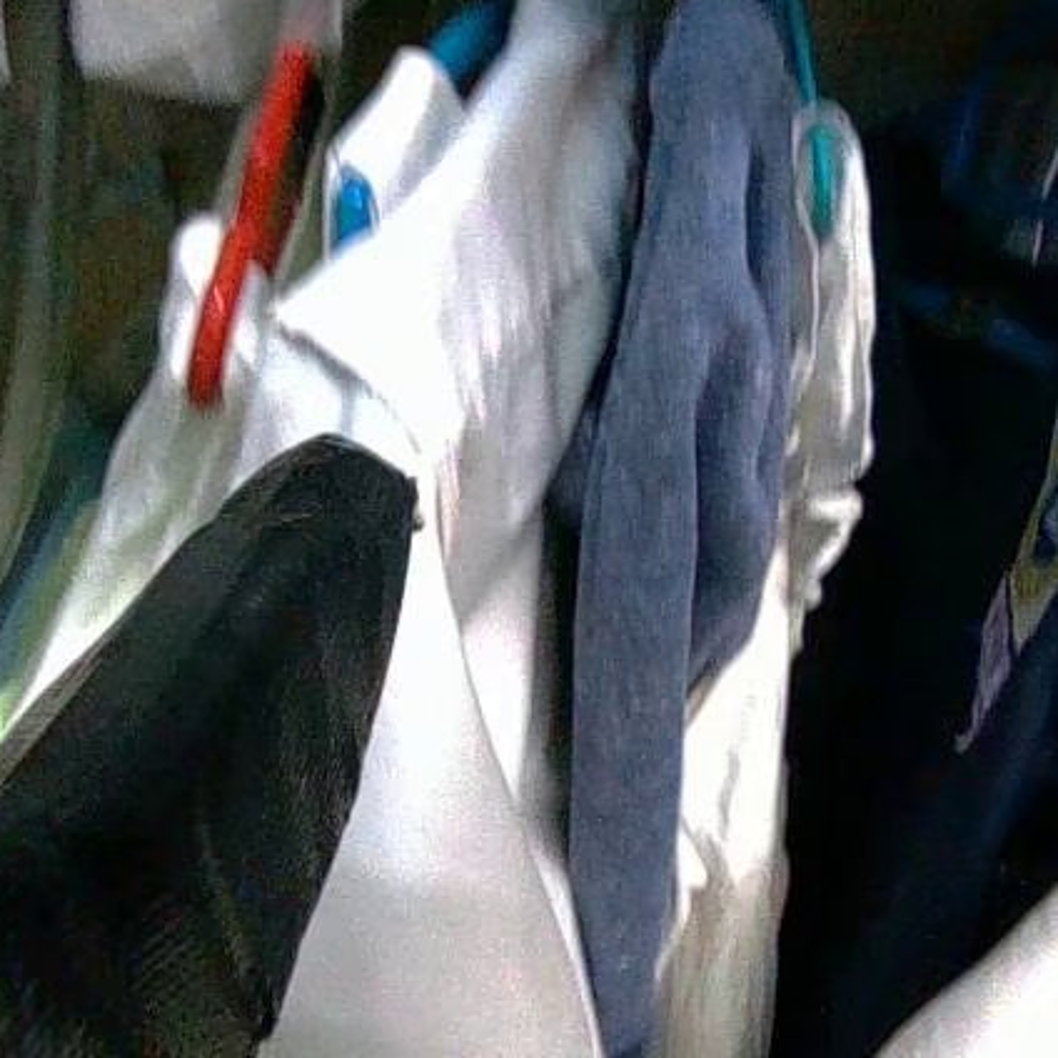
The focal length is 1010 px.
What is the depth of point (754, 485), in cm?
20.8
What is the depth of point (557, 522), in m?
0.228
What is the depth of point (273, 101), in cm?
20.1
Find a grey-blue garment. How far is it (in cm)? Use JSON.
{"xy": [677, 432], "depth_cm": 19.3}
